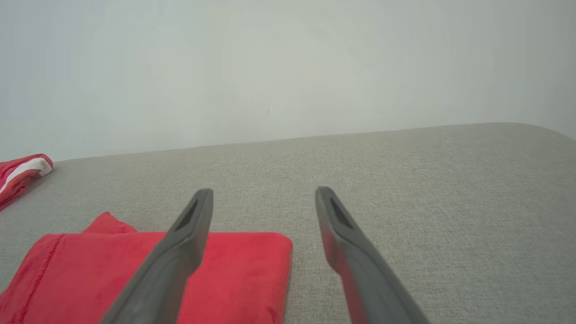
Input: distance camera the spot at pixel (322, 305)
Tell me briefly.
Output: 17.3 centimeters, roughly.
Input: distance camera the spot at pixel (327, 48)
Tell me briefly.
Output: Roughly 55.2 centimeters.
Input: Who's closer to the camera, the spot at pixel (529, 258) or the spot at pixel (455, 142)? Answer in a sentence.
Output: The nearer one is the spot at pixel (529, 258).
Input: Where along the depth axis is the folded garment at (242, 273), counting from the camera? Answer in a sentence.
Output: The camera is 17.3 centimeters from the folded garment at (242, 273).
